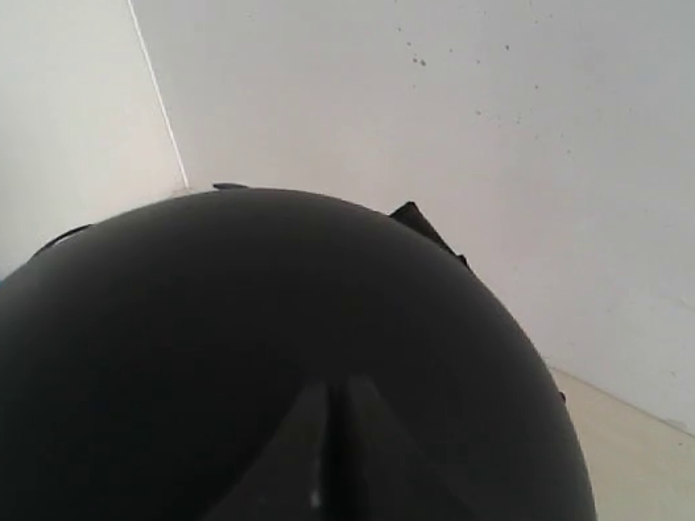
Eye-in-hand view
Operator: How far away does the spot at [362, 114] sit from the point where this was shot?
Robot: 71.3 centimetres
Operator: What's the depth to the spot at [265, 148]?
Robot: 88.1 centimetres
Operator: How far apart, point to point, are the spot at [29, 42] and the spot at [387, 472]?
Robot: 90.0 centimetres
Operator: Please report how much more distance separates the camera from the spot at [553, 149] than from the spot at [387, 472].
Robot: 48.1 centimetres
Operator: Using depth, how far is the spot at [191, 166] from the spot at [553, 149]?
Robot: 66.3 centimetres
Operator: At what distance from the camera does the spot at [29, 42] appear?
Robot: 82.5 centimetres
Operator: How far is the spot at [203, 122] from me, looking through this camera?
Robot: 96.0 centimetres
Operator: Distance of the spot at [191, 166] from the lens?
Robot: 106.3 centimetres
